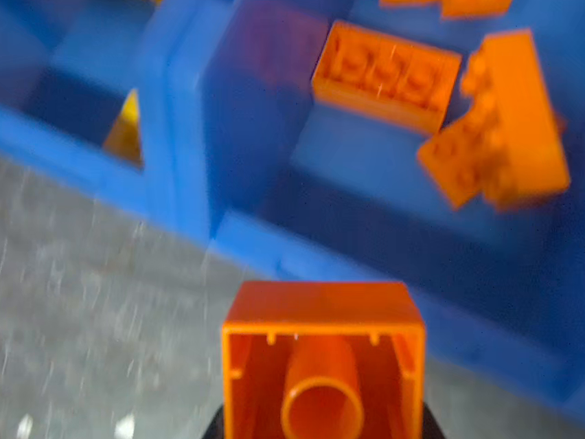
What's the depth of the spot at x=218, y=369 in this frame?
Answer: approximately 22.1 centimetres
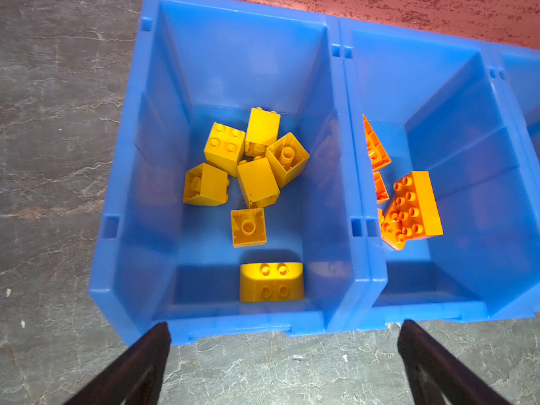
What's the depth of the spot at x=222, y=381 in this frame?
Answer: approximately 21.1 centimetres
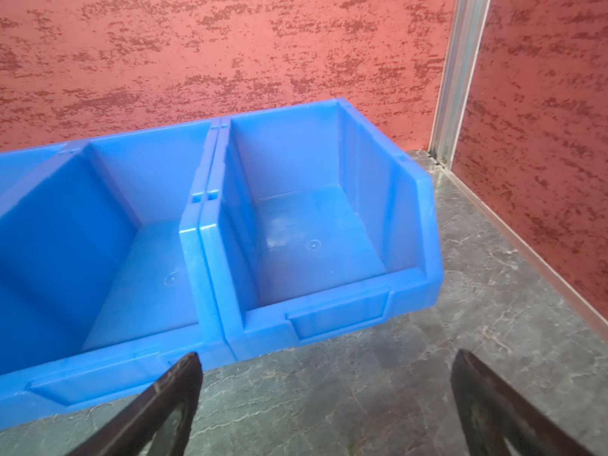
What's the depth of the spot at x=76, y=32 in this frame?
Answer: approximately 34.5 centimetres
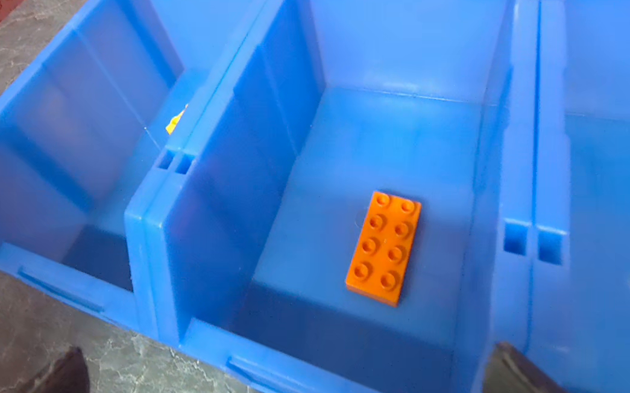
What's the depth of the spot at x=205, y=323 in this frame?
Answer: approximately 21.3 centimetres
